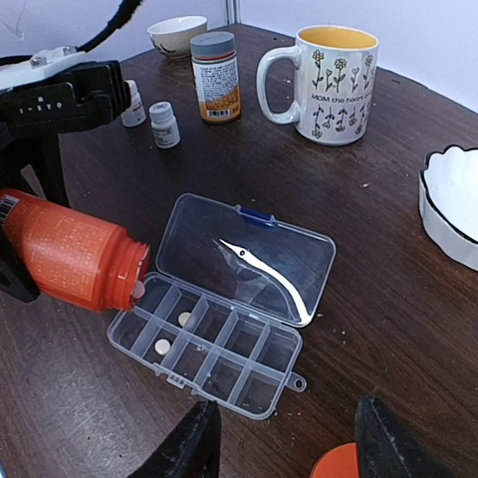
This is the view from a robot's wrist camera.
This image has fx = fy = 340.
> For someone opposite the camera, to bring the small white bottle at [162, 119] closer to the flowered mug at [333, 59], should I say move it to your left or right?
Left
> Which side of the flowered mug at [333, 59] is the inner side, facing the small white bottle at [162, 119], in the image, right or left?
Left
